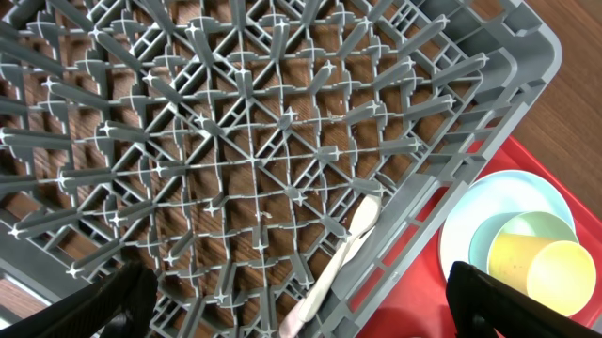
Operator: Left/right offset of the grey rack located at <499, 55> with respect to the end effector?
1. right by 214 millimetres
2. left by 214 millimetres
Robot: 1
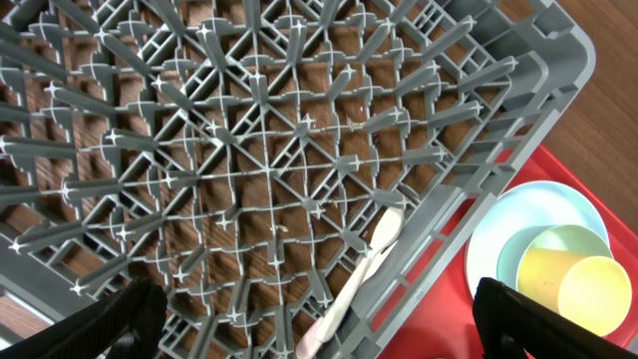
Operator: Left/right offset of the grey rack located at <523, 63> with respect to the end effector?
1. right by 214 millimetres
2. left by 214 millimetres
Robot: 1
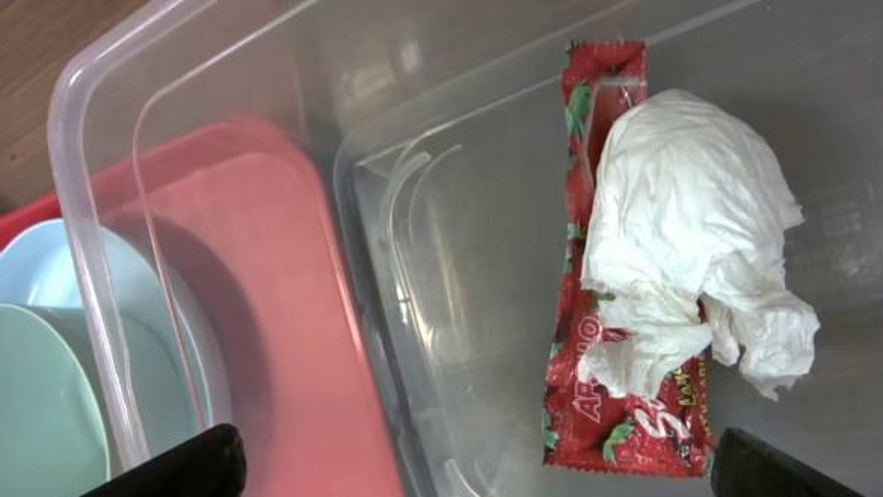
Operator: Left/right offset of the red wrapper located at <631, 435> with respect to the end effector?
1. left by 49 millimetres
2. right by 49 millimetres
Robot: 2
